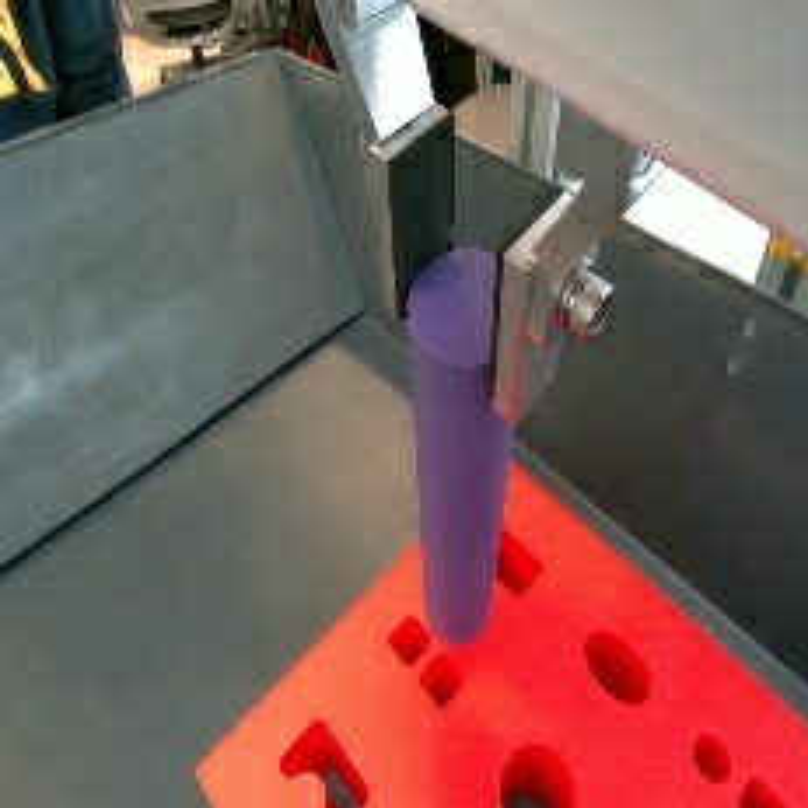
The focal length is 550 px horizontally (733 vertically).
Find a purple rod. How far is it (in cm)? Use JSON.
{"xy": [463, 449], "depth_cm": 15.8}
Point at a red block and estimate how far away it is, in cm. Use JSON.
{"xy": [393, 757], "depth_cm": 26.3}
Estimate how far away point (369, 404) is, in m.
0.475
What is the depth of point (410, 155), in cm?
12.8
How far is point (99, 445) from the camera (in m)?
0.419
